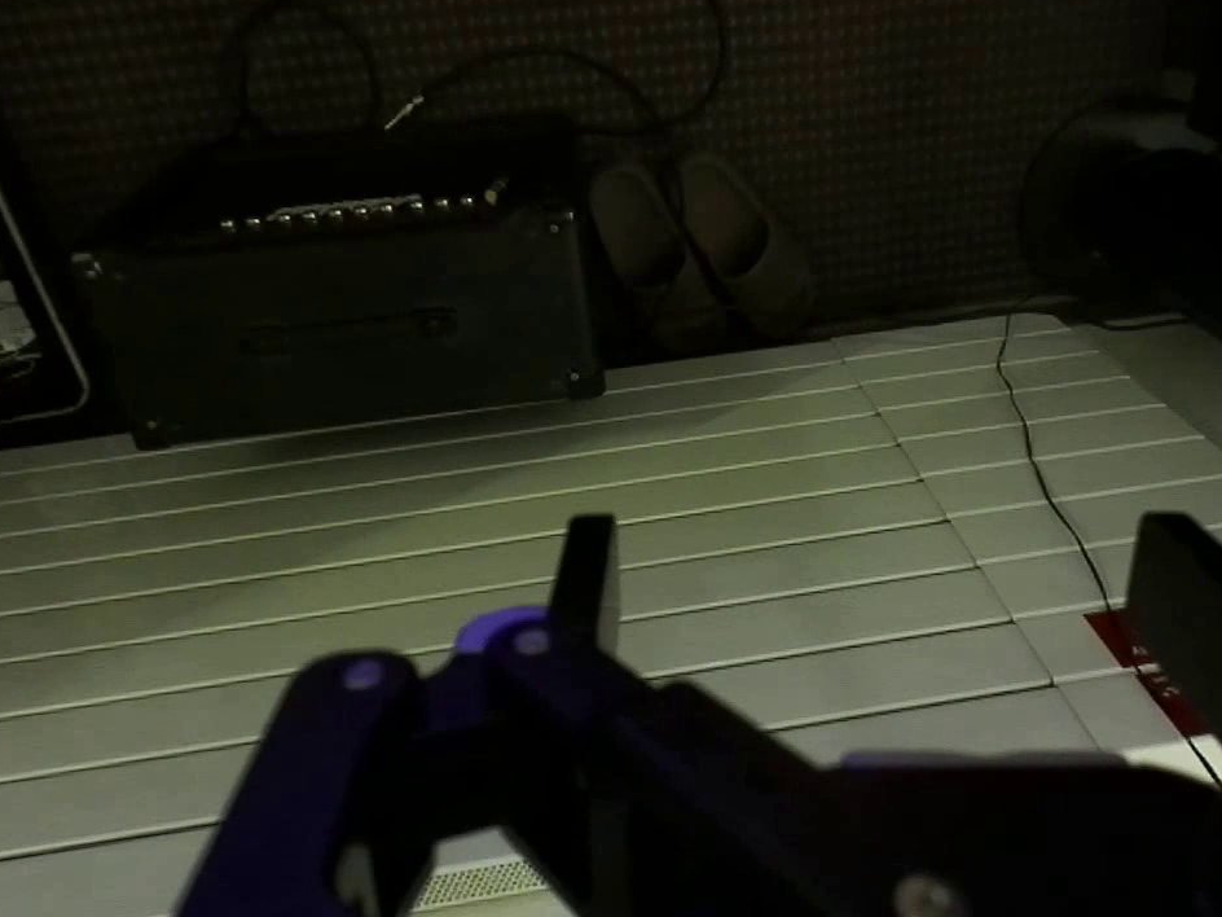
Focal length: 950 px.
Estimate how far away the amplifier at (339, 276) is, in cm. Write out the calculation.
Physical span ≈ 47.2 cm
Endpoints: (88, 306), (588, 248)
Span in pixels = √((588 − 88)² + (306 − 248)²) = 503 px
Distance from the camera = focal length × physical span / span in pixels = 950 × 47.2 / 503 = 89.1 cm
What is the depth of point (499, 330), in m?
0.958
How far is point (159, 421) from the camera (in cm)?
96.3
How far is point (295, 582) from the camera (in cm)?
90.2
